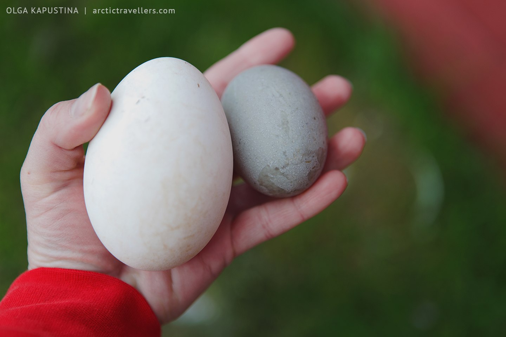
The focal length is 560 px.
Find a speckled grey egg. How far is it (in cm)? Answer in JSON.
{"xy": [275, 130], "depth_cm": 24.1}
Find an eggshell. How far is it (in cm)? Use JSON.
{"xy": [159, 166], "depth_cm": 21.6}
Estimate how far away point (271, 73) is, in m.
0.255
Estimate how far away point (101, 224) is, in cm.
22.4
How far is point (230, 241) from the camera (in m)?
0.273
